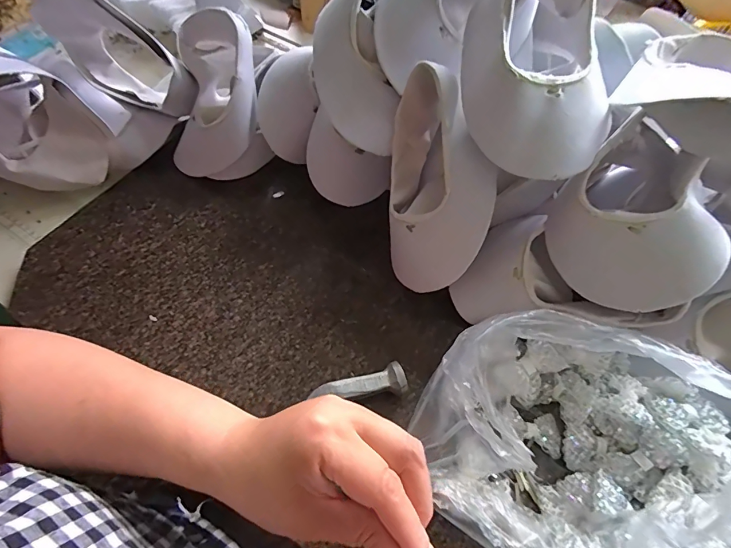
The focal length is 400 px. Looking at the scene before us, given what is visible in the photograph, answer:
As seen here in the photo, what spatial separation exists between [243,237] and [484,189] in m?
0.249

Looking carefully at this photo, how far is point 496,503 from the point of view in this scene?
11.96 inches

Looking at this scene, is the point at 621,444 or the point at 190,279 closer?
the point at 621,444

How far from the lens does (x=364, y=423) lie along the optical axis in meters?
0.206

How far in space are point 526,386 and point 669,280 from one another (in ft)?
0.431

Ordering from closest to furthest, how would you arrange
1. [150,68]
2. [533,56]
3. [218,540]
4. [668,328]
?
[218,540], [668,328], [533,56], [150,68]

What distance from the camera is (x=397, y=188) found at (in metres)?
0.400

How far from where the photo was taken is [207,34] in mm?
429

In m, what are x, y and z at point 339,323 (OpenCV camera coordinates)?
(-0.027, 0.048, 0.393)

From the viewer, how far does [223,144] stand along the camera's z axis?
43.4cm

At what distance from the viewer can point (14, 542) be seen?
0.162 m

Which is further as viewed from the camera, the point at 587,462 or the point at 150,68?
the point at 150,68

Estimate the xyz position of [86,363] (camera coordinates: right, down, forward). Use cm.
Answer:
(-18.7, 6.0, 25.8)

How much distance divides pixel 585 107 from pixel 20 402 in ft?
1.441

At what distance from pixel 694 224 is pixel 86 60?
0.624 metres

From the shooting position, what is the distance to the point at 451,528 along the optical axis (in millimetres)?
310

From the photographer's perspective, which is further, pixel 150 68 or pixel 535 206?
pixel 150 68

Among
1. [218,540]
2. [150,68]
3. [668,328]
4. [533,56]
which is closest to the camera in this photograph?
[218,540]

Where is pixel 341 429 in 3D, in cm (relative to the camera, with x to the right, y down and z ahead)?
(-1.2, 7.6, 19.5)

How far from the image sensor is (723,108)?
301mm

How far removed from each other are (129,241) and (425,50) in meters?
0.349

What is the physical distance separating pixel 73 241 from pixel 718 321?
610 millimetres

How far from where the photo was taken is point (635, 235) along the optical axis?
1.050ft
